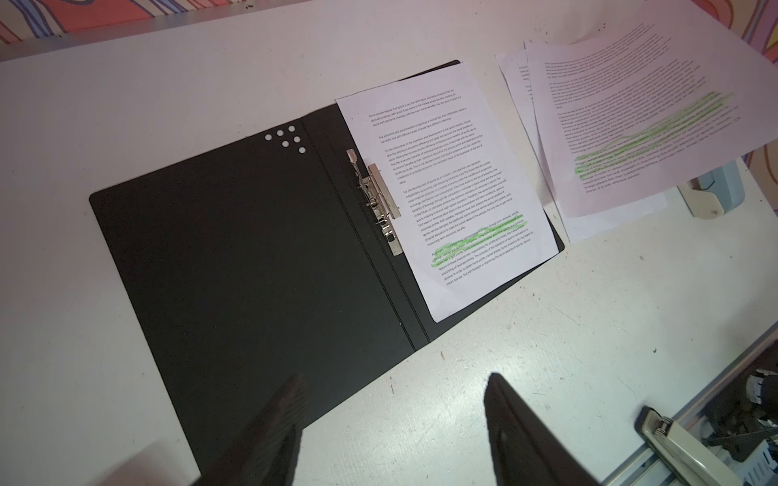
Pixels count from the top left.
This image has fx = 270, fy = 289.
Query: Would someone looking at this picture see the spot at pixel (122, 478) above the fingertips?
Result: No.
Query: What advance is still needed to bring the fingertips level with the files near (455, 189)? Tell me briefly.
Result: I'd say 29.9 cm.
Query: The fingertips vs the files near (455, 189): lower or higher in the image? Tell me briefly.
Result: In the image, the fingertips appear lower than the files near (455, 189).
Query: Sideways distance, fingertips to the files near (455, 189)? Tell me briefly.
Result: 9.2 cm to the right.
